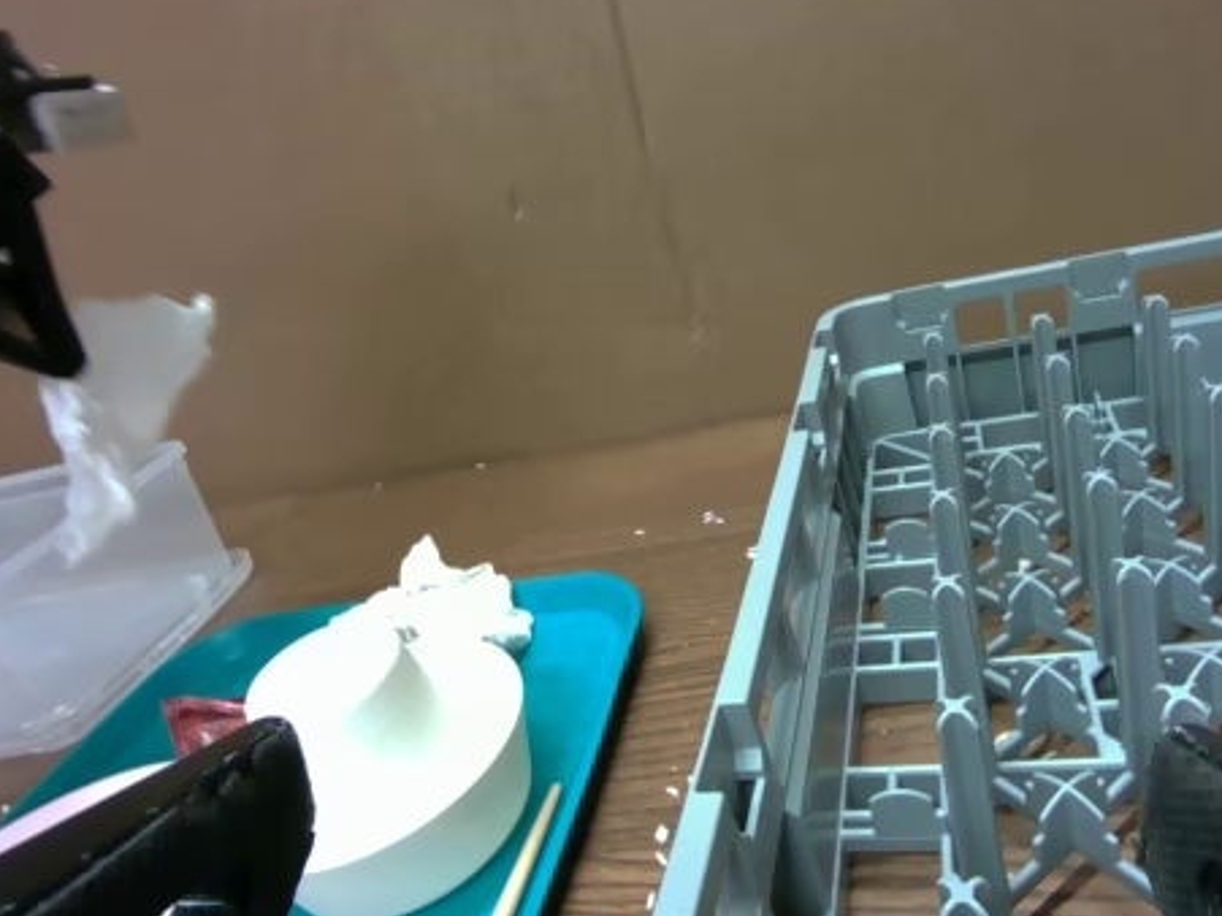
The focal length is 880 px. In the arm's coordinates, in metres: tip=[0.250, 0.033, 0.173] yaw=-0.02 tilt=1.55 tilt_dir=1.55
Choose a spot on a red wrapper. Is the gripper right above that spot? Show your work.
Red wrapper: at (204, 719)
Going straight down, the gripper lands: below the picture
Gap right in the picture ~ -0.297 m
Gap up in the picture ~ 0.247 m
Picture right, in the arm's axes = (cos(yaw), sin(yaw)) = (cos(-0.02), sin(-0.02)) = (1.000, -0.020)
Picture up, in the arm's axes = (-sin(yaw), cos(yaw)) = (0.020, 1.000)
Move = gap right * picture right + gap up * picture up = -0.297 * (1.000, -0.020) + 0.247 * (0.020, 1.000) = (-0.292, 0.253) m
New position = tip + move = (0.250, 0.033) + (-0.292, 0.253) = (-0.042, 0.286) m
Distance to move = sqrt((-0.292)**2 + 0.253**2) = 0.386 m
Lined up (within 0.02 m)? 0.386 >= 0.02, so no
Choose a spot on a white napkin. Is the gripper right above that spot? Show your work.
White napkin: at (144, 337)
Going straight down, the gripper lands: below the picture
Gap right in the picture ~ -0.287 m
Gap up in the picture ~ 0.329 m
Picture right, in the arm's axes = (cos(yaw), sin(yaw)) = (cos(-0.02), sin(-0.02)) = (1.000, -0.020)
Picture up, in the arm's axes = (-sin(yaw), cos(yaw)) = (0.020, 1.000)
Move = gap right * picture right + gap up * picture up = -0.287 * (1.000, -0.020) + 0.329 * (0.020, 1.000) = (-0.280, 0.335) m
New position = tip + move = (0.250, 0.033) + (-0.280, 0.335) = (-0.030, 0.368) m
Distance to move = sqrt((-0.280)**2 + 0.335**2) = 0.437 m
Lined up (within 0.02 m)? 0.437 >= 0.02, so no
